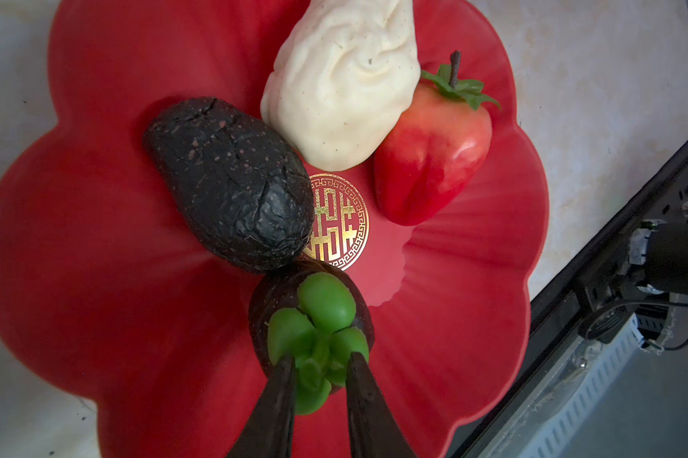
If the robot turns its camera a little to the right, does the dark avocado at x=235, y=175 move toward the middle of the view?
no
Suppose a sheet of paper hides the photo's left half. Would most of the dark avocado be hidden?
yes
